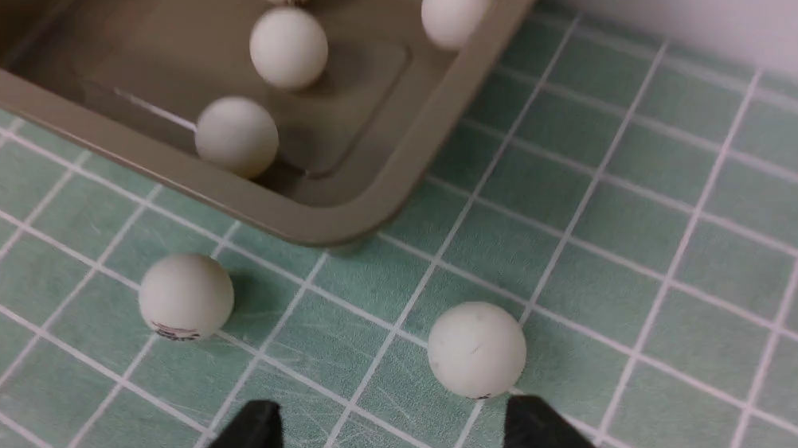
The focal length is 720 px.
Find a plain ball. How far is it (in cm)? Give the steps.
Position in the image: (477, 350)
Opposite edges: (428, 334), (523, 365)
Span in pixels = √((523 - 428)² + (365 - 334)²) = 100 px
Real span ≈ 3.6 cm
Distance = focal length × real span / span in pixels = 720 × 3.6 / 100 = 25.9 cm
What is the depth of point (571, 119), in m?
0.330
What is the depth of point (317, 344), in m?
0.300
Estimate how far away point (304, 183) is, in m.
0.329
